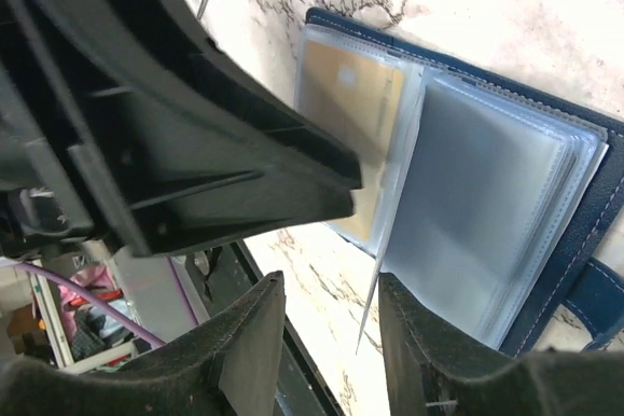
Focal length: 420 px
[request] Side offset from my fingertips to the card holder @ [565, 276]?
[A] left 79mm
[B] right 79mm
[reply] B
